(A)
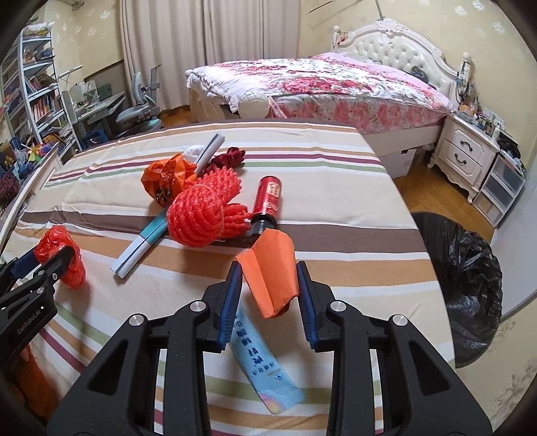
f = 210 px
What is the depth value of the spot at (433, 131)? 1.111 m
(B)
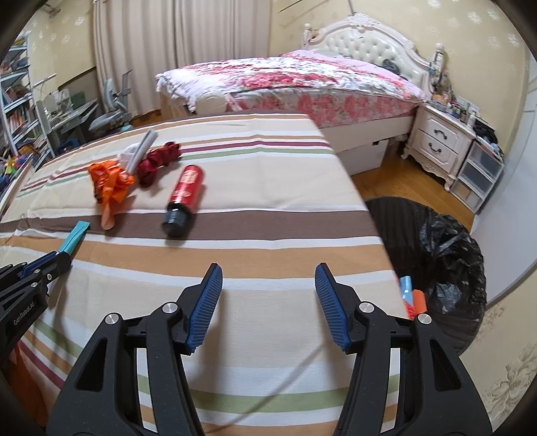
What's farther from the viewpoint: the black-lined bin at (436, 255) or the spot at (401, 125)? the spot at (401, 125)
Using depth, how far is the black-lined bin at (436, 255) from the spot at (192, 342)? 0.353 m
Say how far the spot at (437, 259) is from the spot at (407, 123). 1.523 m
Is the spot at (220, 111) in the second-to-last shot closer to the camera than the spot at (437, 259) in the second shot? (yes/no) no
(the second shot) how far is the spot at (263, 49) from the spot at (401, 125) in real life 2.462 m
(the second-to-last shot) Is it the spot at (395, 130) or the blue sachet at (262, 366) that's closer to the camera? the blue sachet at (262, 366)
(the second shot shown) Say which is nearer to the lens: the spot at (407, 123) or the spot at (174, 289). the spot at (174, 289)
